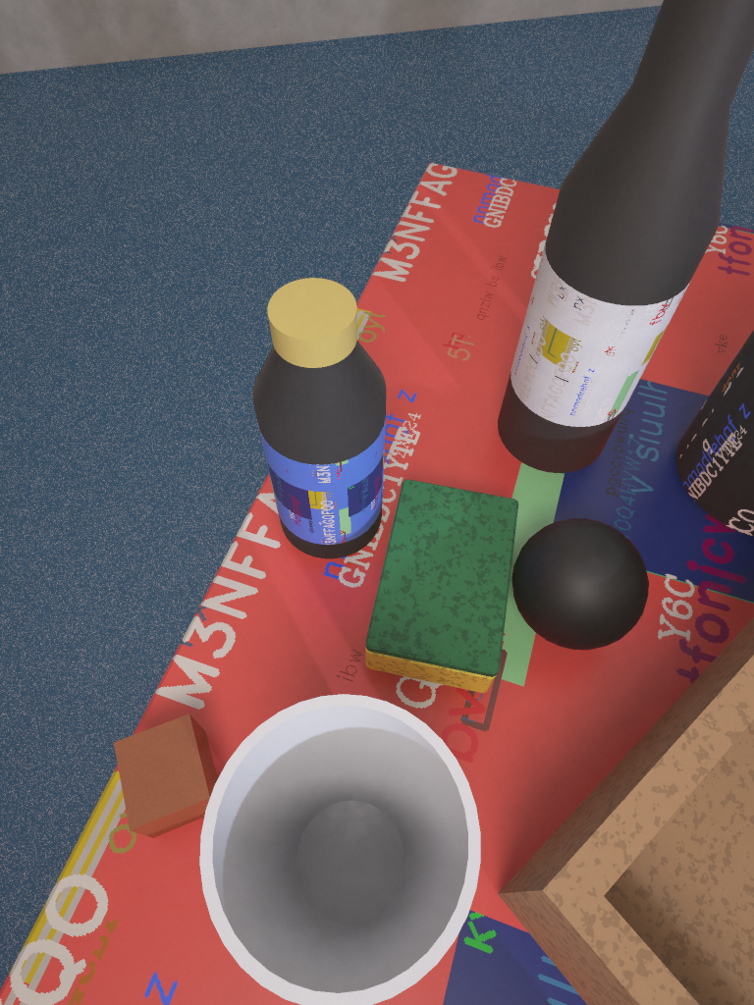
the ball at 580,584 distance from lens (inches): 10.2
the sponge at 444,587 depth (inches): 11.1
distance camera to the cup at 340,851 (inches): 9.9
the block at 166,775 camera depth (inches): 9.5
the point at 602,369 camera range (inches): 11.1
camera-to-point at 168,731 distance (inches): 9.8
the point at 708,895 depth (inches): 9.7
